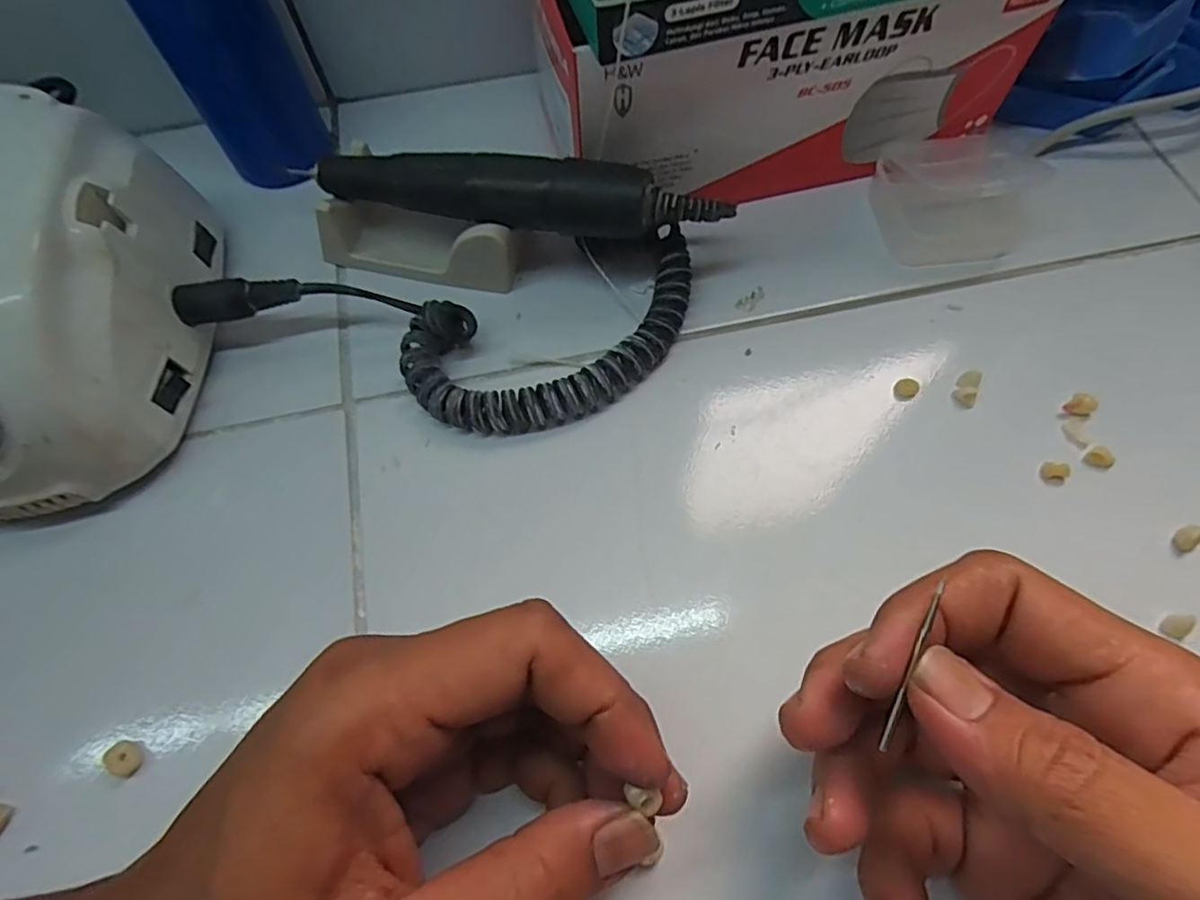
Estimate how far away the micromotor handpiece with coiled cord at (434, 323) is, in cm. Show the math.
Edges: (171, 299), (734, 208)
Actual size ~ 23.5 cm
Size in pixels = sqrt((734 - 171)**2 + (299 - 208)**2) = 570 px
Focal length ~ 620 px
Depth = focal length * actual size / size in pixels = 620 * 23.5 / 570 = 25.6 cm
